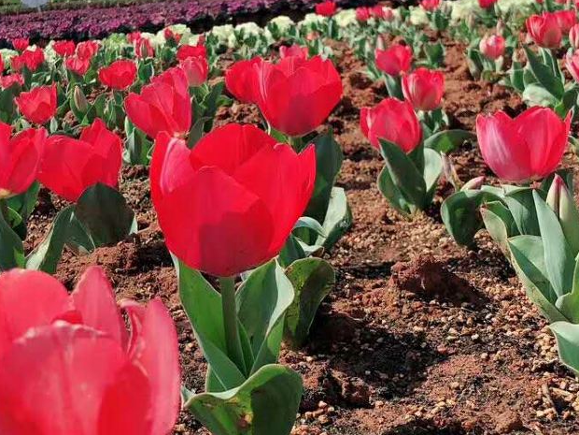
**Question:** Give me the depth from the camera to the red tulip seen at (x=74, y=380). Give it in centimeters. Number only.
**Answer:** 29.9

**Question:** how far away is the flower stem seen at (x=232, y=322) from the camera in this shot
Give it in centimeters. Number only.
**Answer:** 45.4

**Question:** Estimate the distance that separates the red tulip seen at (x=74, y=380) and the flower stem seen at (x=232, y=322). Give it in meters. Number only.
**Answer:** 0.163

